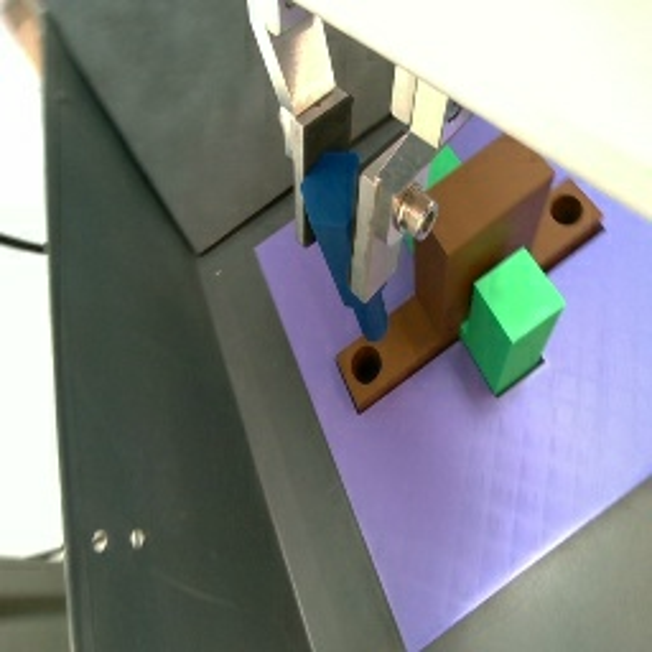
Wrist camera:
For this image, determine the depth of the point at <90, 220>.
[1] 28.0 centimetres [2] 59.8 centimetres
1

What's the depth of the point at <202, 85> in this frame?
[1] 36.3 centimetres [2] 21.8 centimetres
1

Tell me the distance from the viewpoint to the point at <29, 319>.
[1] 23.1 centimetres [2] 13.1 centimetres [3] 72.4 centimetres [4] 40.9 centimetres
4

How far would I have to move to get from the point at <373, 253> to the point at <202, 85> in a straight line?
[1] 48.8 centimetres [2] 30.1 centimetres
2

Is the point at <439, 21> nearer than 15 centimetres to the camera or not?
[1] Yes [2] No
1

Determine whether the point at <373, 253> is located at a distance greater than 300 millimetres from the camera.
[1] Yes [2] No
2

